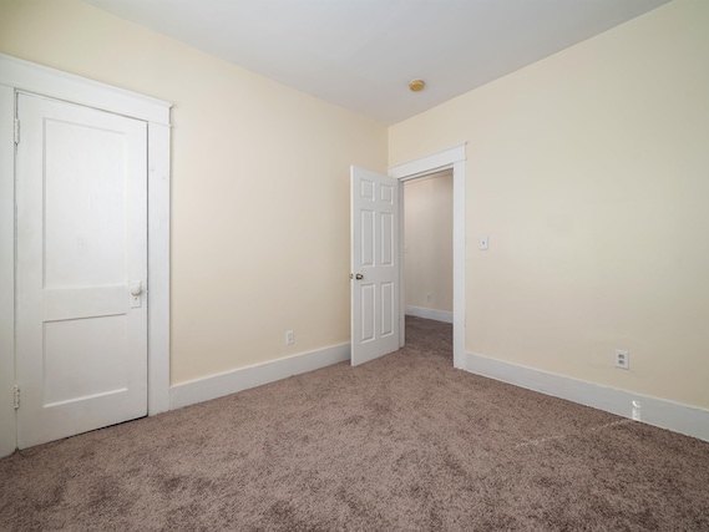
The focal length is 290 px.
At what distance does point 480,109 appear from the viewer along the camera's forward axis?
108 inches

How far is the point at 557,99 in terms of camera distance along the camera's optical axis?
7.52 ft

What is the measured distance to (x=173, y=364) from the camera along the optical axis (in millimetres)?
2172

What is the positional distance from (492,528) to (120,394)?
2277 mm

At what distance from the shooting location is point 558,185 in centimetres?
231

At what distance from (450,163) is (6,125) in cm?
322

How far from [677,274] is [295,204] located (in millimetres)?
2864

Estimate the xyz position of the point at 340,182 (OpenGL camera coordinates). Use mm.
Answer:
(-149, 904, -3162)

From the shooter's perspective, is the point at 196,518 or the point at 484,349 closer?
the point at 196,518

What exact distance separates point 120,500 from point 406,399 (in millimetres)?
1738

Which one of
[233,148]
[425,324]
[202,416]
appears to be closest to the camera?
[202,416]

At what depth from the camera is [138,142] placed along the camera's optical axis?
2017 millimetres

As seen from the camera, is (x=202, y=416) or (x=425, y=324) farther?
(x=425, y=324)

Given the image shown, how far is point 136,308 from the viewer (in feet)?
6.65

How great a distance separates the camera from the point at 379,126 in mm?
3510

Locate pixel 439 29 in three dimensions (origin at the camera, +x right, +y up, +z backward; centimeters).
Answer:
(58, 164, -201)

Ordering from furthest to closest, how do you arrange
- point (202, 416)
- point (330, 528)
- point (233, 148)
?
1. point (233, 148)
2. point (202, 416)
3. point (330, 528)

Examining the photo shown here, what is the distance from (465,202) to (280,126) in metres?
1.90

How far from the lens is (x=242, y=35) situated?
210 centimetres

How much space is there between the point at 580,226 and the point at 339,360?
2.47 meters

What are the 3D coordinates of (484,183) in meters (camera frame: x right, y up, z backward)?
(1.22, 0.78, -2.74)

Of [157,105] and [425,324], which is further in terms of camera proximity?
[425,324]

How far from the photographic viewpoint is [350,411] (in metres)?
2.09
